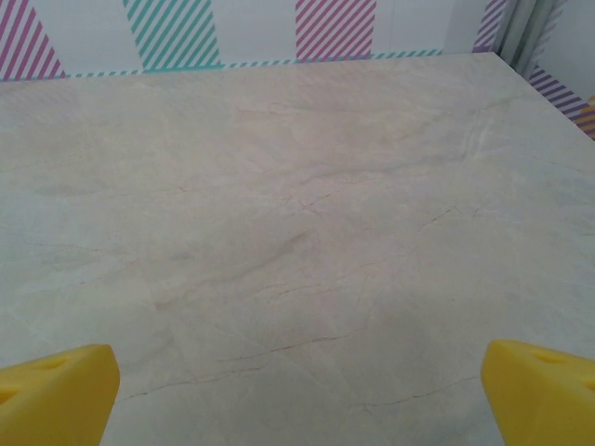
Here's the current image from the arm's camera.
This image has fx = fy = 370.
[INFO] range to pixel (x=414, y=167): 0.271 meters.
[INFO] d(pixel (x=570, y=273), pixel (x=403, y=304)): 0.100 meters.
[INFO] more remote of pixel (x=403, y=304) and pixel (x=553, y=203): Pixel (x=553, y=203).
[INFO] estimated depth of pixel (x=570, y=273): 0.204 meters.
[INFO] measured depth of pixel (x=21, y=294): 0.202 meters.
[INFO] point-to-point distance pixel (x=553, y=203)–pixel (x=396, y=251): 0.120 meters.
